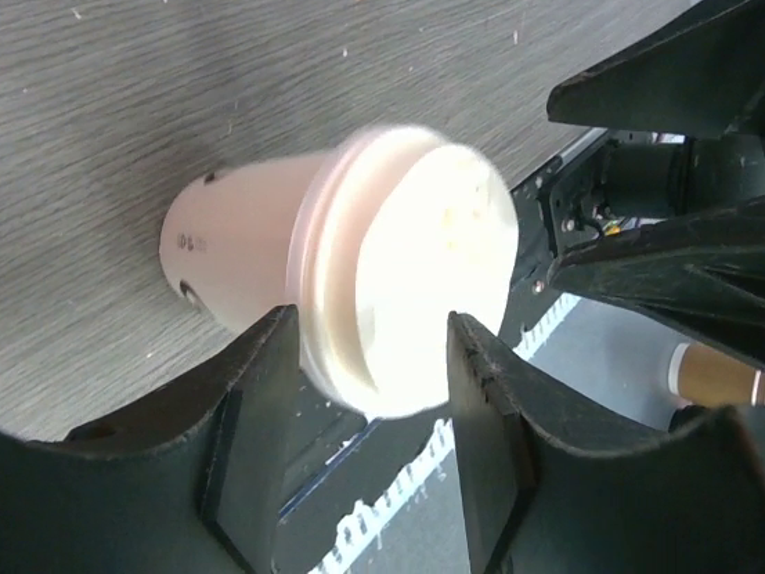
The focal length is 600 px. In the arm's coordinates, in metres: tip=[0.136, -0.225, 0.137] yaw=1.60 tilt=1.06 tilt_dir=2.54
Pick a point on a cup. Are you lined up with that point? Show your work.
Cup: pixel (361, 231)
Where the gripper would land, going straight down: (349, 313)
Offset right in the picture: about 0.002 m
Offset up in the picture: about 0.021 m
Picture right, in the arm's axes = (cos(yaw), sin(yaw)) = (cos(1.60), sin(1.60)) = (-0.029, 1.000)
Picture up, in the arm's axes = (-sin(yaw), cos(yaw)) = (-1.000, -0.029)
Move = offset right * picture right + offset up * picture up = 0.002 * (-0.029, 1.000) + 0.021 * (-1.000, -0.029) = (-0.021, 0.001) m
New position = tip + move = (0.136, -0.225) + (-0.021, 0.001) = (0.115, -0.224) m
Length of the move = sqrt((-0.021)^2 + 0.001^2) = 0.021 m
Lined up (within 0.02 m)? 0.021 >= 0.02, so no
